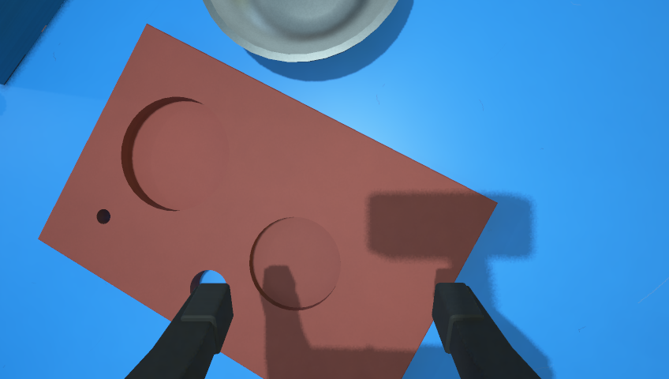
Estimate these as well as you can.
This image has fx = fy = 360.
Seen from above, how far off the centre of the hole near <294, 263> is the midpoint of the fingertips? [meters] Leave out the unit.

0.021

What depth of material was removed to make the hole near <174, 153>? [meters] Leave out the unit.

0.007

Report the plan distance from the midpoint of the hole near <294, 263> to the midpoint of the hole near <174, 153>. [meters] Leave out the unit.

0.073

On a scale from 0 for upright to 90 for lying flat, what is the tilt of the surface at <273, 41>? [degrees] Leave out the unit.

46

